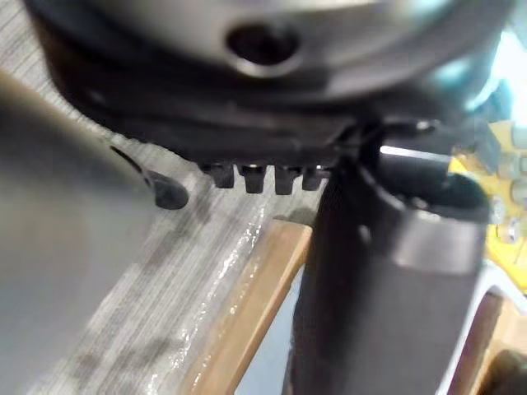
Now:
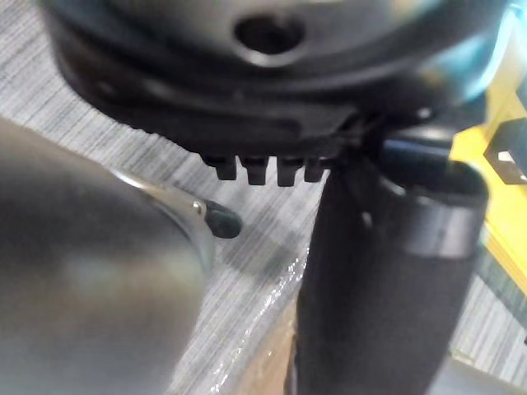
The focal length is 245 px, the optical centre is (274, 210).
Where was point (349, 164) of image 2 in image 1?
on the gripper
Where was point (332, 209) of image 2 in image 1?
on the gripper
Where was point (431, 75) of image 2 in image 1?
moved
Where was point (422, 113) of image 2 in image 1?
moved
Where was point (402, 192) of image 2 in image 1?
moved
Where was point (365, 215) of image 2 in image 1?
on the gripper
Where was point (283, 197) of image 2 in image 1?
hidden
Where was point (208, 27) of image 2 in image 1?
moved
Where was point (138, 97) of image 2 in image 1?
on the gripper
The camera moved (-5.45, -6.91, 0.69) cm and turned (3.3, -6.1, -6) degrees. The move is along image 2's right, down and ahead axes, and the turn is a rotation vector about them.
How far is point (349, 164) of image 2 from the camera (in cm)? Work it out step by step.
Same point in image 1: it moves with the camera, so can't triangulate
Depth ≈ 5.9 cm
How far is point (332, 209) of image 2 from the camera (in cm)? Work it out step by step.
Same point in image 1: it moves with the camera, so can't triangulate
Depth ≈ 6.3 cm
